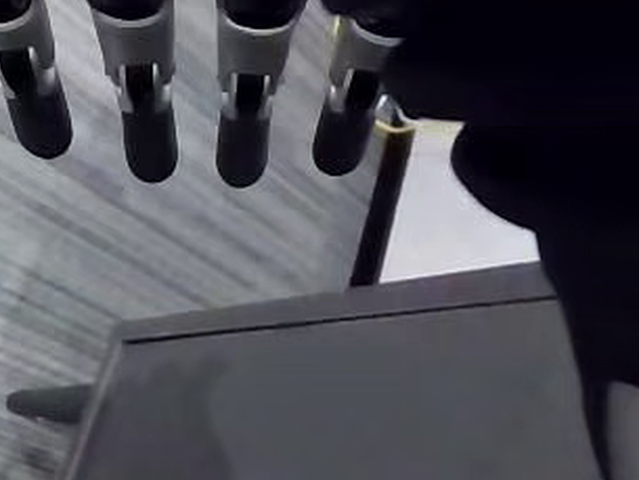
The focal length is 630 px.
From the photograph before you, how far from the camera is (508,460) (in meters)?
0.221

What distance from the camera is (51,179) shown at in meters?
0.635

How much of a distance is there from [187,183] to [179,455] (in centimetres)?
44.3

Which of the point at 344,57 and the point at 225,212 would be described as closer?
the point at 344,57

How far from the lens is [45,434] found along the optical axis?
0.596m

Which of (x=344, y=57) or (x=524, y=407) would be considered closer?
(x=344, y=57)

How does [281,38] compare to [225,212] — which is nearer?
[281,38]

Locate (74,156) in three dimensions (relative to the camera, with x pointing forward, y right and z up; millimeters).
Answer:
(657, -261, 89)

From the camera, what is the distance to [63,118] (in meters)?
0.142

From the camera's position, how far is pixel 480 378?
0.804 ft

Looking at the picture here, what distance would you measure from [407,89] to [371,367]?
0.790 feet

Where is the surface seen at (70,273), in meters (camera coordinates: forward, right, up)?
(0.635, -0.259, -0.035)

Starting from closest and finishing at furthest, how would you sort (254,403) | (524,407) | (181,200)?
(524,407) → (254,403) → (181,200)

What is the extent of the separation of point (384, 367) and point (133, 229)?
0.479 meters

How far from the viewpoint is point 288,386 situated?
0.322 metres

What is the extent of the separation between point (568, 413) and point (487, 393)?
3.2 cm

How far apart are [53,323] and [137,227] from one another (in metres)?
0.142

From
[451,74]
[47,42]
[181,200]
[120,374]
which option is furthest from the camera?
[181,200]

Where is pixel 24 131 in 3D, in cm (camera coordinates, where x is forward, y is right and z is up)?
(14.0, -6.7, 2.5)

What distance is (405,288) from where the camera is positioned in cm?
29.7

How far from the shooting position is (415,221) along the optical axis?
104.3 cm

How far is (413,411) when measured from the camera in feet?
0.852
